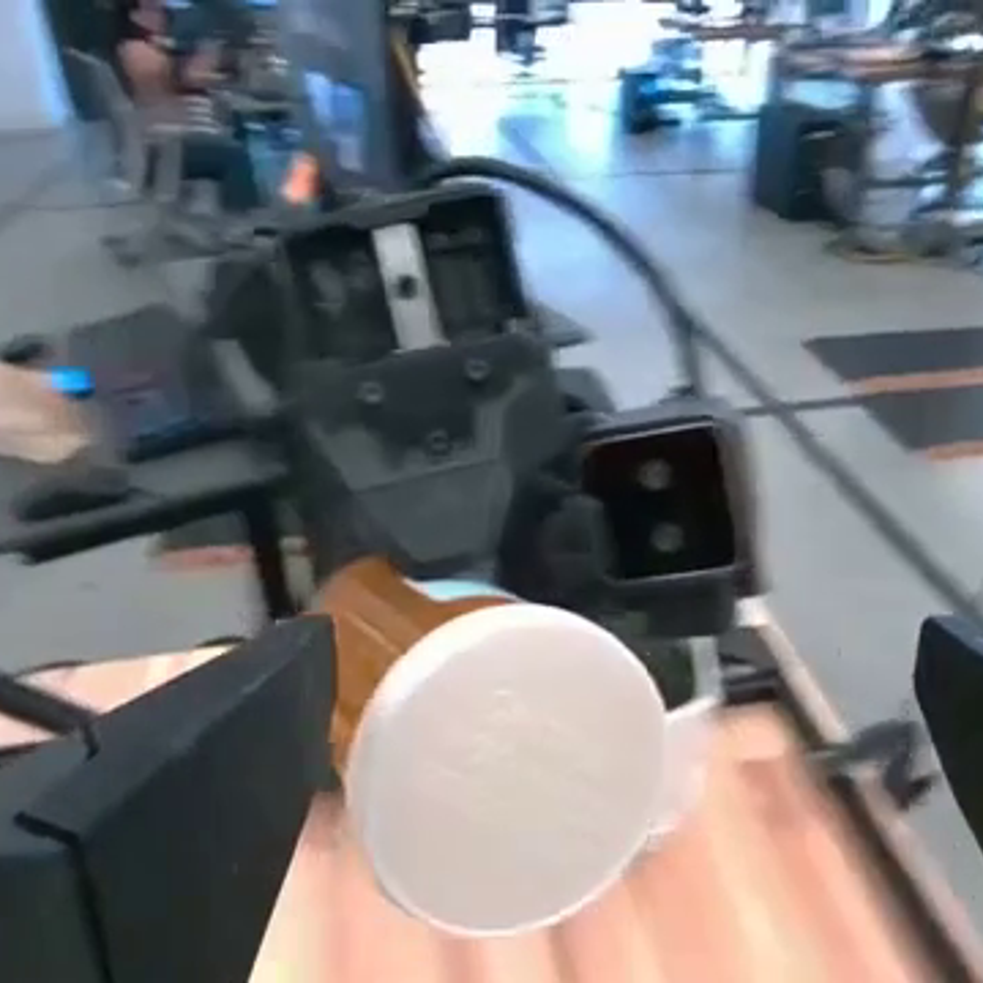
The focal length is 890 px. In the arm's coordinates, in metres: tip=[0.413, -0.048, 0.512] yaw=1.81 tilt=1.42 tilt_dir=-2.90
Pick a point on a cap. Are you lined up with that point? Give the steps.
Cap: at (501, 760)
Going straight down, the gripper lands at: (631, 735)
Error right in the picture ≈ -0.017 m
Error up in the picture ≈ -0.003 m
Picture right, in the arm's axes = (cos(yaw), sin(yaw)) = (cos(1.81), sin(1.81)) = (-0.237, 0.972)
Picture up, in the arm's axes = (-sin(yaw), cos(yaw)) = (-0.972, -0.237)
Move = error right × picture right + error up × picture up = -0.017 × (-0.237, 0.972) + (-0.003) × (-0.972, -0.237) = (0.007, -0.016) m
Target = tip + move = (0.413, -0.048) + (0.007, -0.016) = (0.420, -0.064) m
Length of the move = √(0.007² + (-0.016)²) = 0.017 m
Lined up (within 0.02 m)? 0.017 < 0.02, so yes
